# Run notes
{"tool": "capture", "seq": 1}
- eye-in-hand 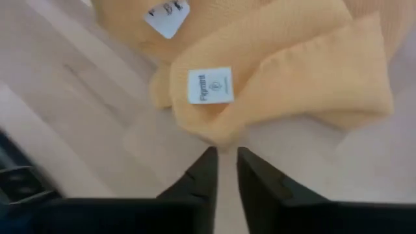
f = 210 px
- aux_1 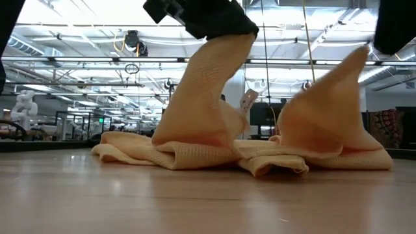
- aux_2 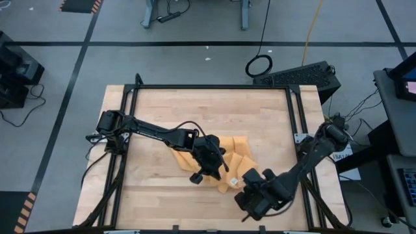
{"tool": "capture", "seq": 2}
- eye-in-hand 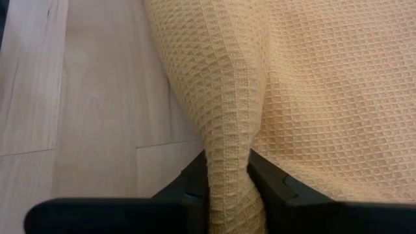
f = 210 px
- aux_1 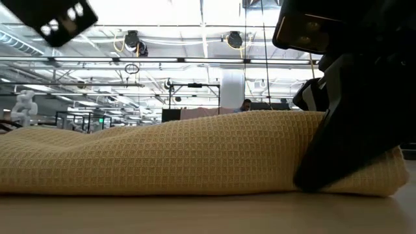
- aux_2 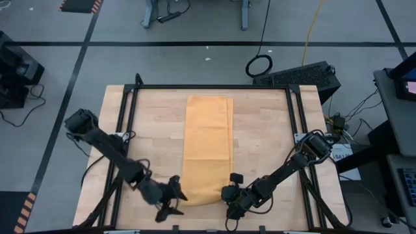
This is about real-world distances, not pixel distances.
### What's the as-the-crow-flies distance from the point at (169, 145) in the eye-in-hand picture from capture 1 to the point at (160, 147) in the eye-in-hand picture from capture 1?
1 cm

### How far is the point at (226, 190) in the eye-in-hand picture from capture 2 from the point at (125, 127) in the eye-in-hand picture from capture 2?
7 cm

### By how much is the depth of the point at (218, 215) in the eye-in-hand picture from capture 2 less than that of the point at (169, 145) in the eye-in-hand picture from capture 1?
15 cm

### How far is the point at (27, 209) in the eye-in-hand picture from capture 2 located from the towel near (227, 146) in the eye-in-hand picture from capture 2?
11 cm

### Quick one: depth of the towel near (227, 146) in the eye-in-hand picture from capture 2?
8 cm

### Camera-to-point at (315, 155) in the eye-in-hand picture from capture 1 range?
21 cm

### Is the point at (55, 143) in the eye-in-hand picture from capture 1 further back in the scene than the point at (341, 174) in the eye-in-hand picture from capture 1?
yep

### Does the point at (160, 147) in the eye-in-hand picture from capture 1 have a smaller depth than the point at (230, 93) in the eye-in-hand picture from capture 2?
nope

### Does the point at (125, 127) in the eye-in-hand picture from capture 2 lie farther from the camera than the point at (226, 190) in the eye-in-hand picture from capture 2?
yep

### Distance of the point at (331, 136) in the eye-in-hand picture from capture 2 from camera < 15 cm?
yep

